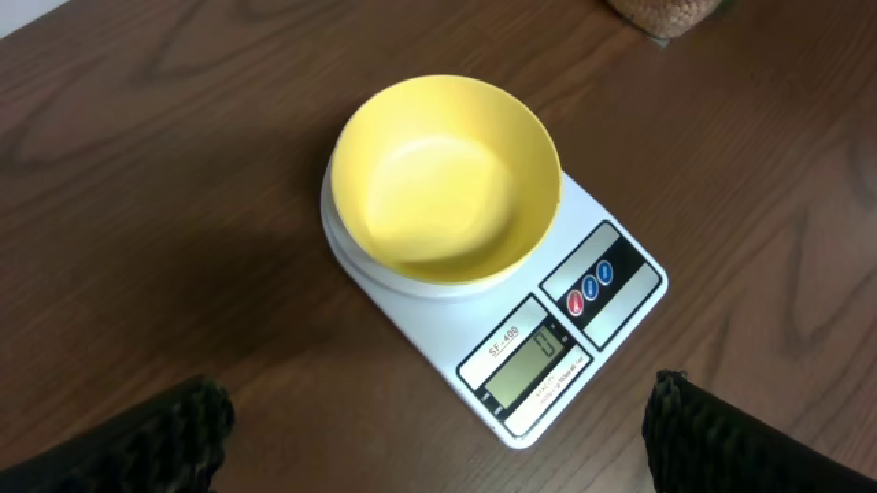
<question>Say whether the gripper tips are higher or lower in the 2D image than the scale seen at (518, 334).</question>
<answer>lower</answer>
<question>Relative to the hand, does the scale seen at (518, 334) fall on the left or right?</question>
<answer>right</answer>
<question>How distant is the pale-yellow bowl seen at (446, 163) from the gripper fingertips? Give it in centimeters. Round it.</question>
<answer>about 21 cm</answer>
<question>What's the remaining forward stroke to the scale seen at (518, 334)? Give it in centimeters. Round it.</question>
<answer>about 15 cm</answer>
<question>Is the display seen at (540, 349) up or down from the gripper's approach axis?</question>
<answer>down</answer>
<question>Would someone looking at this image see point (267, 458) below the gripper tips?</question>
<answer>yes</answer>
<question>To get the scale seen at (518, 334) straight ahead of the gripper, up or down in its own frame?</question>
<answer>down</answer>
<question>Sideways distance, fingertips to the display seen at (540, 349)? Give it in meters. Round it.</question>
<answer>0.06 m to the right</answer>
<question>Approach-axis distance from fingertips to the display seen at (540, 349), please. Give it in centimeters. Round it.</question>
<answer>about 14 cm</answer>
